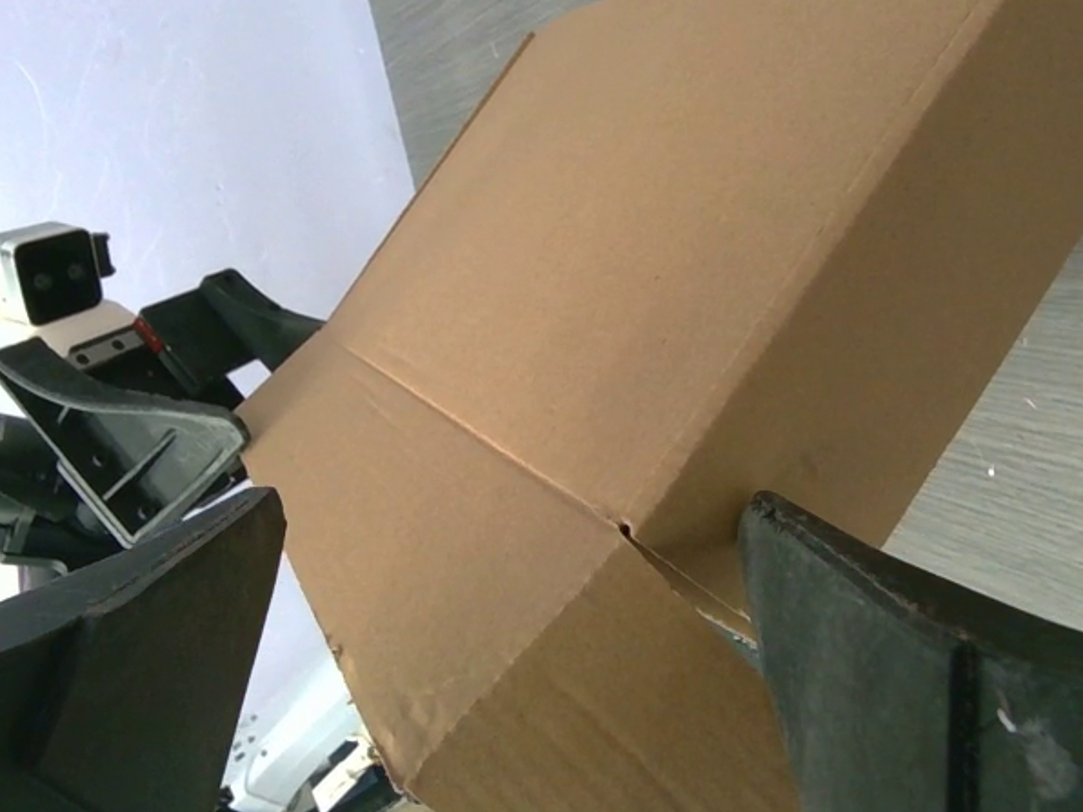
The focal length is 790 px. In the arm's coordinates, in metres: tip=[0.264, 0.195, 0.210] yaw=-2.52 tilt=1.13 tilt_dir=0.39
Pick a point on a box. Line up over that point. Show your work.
Box: at (691, 300)
Going straight down, the gripper lands at: (574, 476)
Offset right in the image ≈ -0.015 m (measured parallel to the ground, though from here the point appears right of the landing spot)
Offset up in the image ≈ 0.023 m
Image right, in the arm's axes = (cos(yaw), sin(yaw)) = (cos(-2.52), sin(-2.52)) = (-0.813, -0.582)
Image up, in the arm's axes = (-sin(yaw), cos(yaw)) = (0.582, -0.813)
Move = offset right × image right + offset up × image up = -0.015 × (-0.813, -0.582) + 0.023 × (0.582, -0.813) = (0.026, -0.010) m
New position = tip + move = (0.264, 0.195) + (0.026, -0.010) = (0.290, 0.185) m
Distance to move = √(0.026² + (-0.010)²) = 0.028 m
Lined up to begin with (within 0.02 m)? 0.028 ≥ 0.02, so no
